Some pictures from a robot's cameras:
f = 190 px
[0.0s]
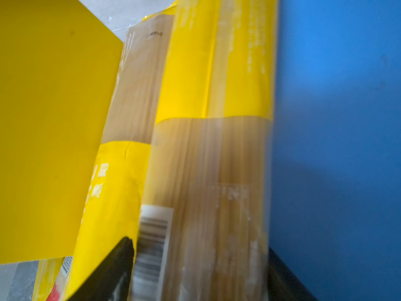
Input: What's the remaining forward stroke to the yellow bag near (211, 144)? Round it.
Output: It's 1 inch.
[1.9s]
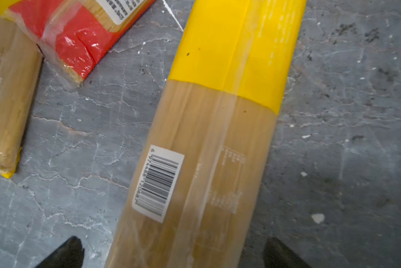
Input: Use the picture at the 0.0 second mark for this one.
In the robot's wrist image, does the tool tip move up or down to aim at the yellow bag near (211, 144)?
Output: I'd say up.
